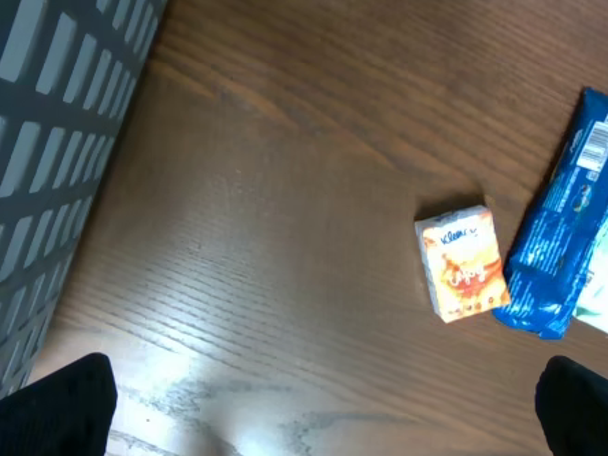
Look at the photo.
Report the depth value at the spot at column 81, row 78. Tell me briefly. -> The camera is 19.8 centimetres from the spot at column 81, row 78.
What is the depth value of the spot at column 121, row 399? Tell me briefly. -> About 33.0 centimetres from the camera.
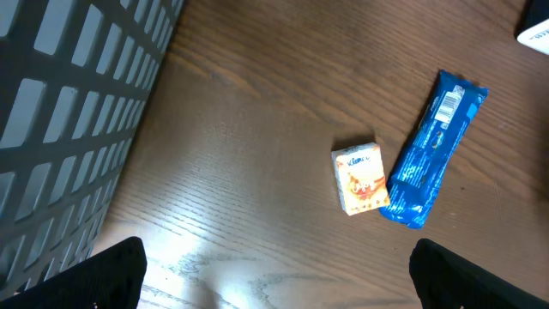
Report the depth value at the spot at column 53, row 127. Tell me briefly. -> The camera is 13.1 centimetres from the spot at column 53, row 127.
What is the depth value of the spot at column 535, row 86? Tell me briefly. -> About 36.6 centimetres from the camera.
